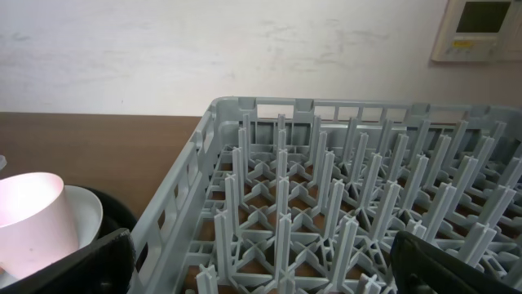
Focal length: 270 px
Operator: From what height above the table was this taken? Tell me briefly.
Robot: The camera is at 0.256 meters.
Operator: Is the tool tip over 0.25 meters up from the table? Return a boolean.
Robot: false
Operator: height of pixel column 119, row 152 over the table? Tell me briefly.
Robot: It's 0.000 meters up.
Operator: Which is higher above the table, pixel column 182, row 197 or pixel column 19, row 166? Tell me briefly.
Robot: It's pixel column 182, row 197.
